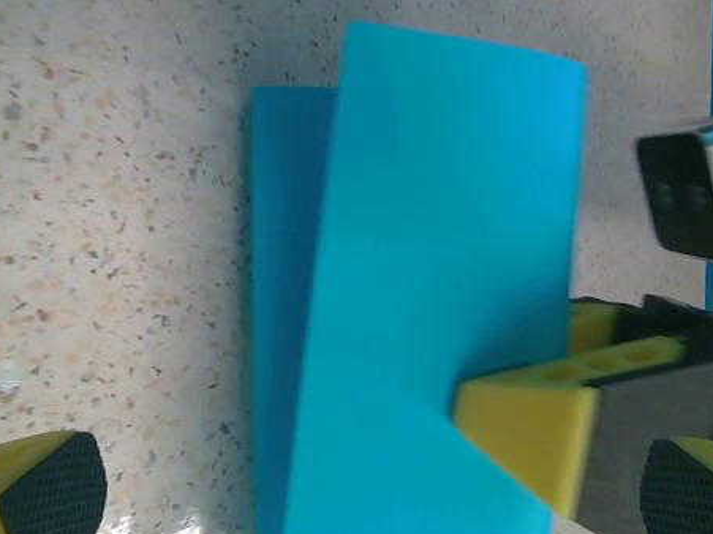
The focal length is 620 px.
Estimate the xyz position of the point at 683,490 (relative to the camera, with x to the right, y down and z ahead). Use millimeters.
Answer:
(44, 30, 83)

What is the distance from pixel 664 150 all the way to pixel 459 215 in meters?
0.073

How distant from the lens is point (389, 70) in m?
0.164

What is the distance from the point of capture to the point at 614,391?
0.504ft

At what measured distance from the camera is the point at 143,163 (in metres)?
0.185

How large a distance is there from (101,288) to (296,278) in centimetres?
6.3

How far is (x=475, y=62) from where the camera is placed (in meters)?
0.167

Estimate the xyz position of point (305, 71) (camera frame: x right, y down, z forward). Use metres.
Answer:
(-0.019, -0.073, 0.228)

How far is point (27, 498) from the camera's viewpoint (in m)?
0.077

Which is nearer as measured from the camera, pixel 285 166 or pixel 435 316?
pixel 435 316

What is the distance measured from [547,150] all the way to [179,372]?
132 millimetres

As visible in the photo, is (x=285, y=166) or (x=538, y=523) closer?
(x=538, y=523)

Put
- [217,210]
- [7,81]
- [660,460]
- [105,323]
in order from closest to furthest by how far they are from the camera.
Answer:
1. [660,460]
2. [7,81]
3. [105,323]
4. [217,210]

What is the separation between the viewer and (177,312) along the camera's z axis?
0.646ft

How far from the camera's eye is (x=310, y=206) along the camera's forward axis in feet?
0.692

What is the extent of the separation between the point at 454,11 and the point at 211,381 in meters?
0.206

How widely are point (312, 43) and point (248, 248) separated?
0.082 metres

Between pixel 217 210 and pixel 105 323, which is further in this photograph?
pixel 217 210

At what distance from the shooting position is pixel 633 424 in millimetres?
155

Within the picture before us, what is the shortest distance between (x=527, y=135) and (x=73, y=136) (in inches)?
5.02

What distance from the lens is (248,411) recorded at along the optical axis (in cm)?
22.0

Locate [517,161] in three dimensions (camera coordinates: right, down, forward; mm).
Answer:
(46, -30, 173)

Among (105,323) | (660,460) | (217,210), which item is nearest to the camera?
(660,460)
